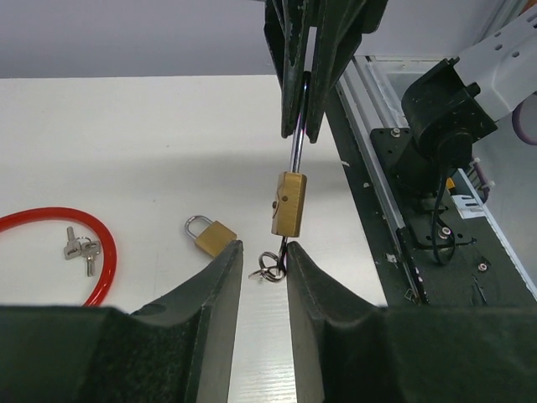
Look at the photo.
Which of the brass padlock near (289, 204) and the bench near (126, 151) is at the front, depth-wise? Answer in a sentence. Between the brass padlock near (289, 204) and the bench near (126, 151), the one that comes first in depth is the brass padlock.
